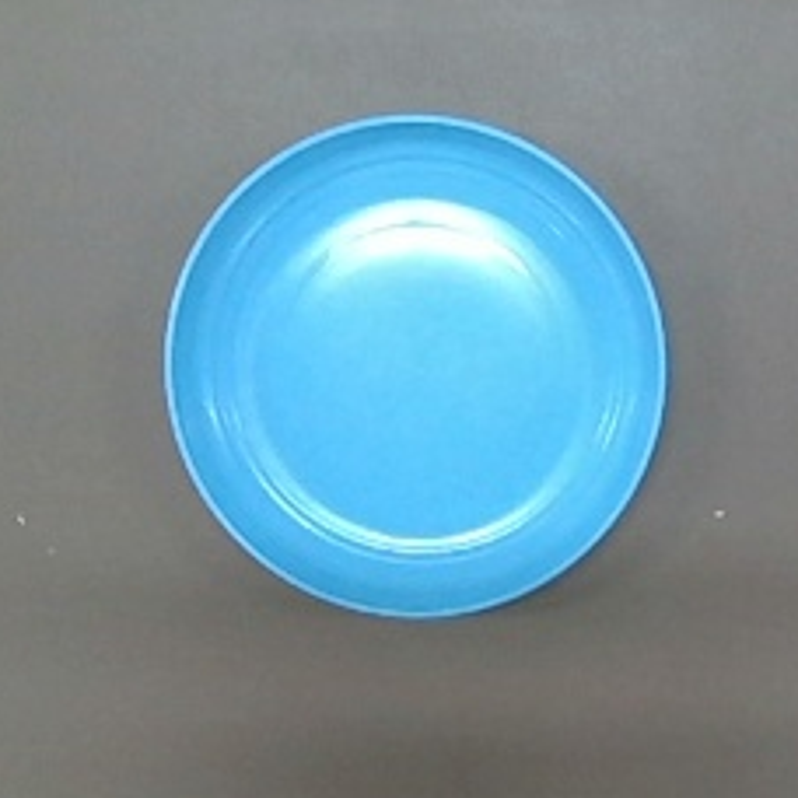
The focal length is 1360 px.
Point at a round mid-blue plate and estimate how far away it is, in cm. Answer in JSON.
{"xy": [414, 316], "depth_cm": 54.9}
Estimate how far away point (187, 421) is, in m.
0.541
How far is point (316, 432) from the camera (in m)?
0.555
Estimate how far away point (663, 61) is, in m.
0.537
